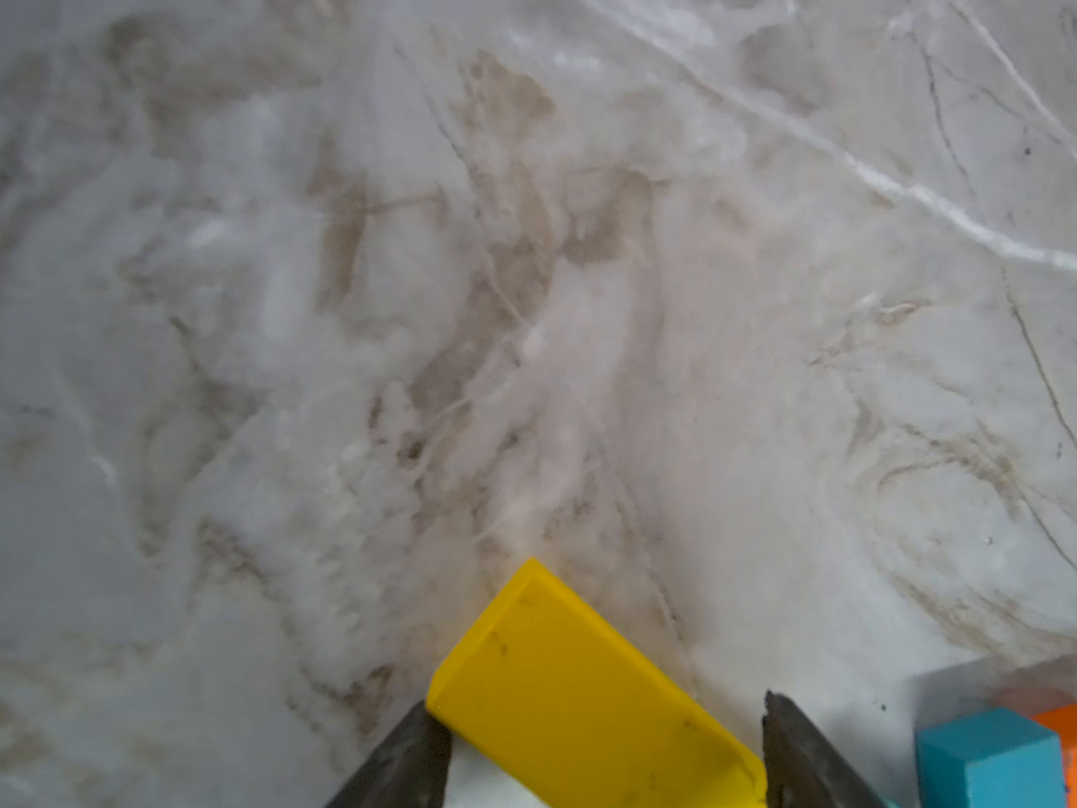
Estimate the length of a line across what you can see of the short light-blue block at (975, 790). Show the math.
Actual size ≈ 3.4 cm
Edges: (921, 796), (1063, 782)
Size in pixels = √((1063 − 921)² + (796 − 782)²) = 143 px
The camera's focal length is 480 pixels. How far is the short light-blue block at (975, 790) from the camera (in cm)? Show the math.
Distance = focal length × actual size ÷ size in pixels = 480 × 3.4 ÷ 143 = 11.4 cm
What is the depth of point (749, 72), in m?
0.119
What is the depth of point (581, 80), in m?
0.109
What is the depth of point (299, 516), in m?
0.092
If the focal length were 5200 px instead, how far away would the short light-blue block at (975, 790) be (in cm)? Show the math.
Distance = focal length × actual size ÷ size in pixels = 5200 × 3.4 ÷ 143 = 123.6 cm
